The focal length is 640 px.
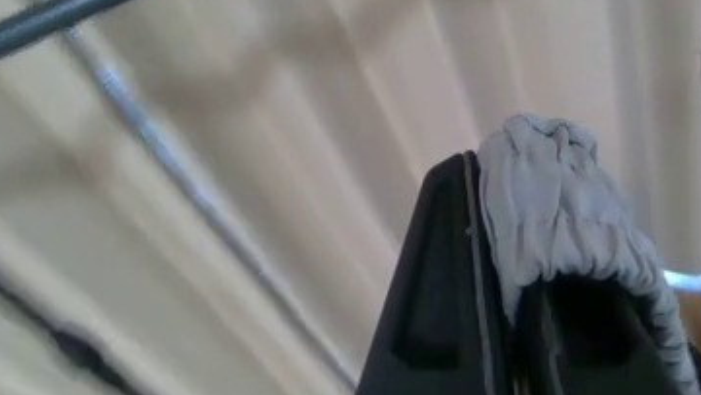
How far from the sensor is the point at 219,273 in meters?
0.98

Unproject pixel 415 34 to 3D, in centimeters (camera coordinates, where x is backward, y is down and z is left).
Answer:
(-80.0, -20.6, -8.2)

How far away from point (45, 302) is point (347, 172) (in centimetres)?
46.8

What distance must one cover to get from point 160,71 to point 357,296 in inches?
20.77

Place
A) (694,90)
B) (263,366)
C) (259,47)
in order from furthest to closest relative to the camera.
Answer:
(263,366) → (694,90) → (259,47)

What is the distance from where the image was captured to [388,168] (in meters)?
0.95

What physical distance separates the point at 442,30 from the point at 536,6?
14.5 cm

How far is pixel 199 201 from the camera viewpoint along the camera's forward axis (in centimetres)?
87.8

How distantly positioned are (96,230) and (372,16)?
0.48 meters

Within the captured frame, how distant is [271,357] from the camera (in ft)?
3.89

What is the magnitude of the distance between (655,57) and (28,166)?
0.86 meters

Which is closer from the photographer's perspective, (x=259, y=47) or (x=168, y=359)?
(x=259, y=47)

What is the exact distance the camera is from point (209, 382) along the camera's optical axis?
1155mm

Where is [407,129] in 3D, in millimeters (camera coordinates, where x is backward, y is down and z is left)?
(-922, -99, -83)

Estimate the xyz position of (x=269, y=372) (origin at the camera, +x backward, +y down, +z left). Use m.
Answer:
(-1.234, 0.331, 0.151)

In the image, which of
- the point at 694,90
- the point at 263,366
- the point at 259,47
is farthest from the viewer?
the point at 263,366

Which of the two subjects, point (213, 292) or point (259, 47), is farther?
point (213, 292)

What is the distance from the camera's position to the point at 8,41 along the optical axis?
0.43 meters

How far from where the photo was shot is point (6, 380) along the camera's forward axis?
1.06 metres

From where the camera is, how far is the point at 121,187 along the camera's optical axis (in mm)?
900

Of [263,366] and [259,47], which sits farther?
[263,366]

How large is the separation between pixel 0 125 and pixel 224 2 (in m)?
0.31

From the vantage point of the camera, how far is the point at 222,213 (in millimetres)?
895
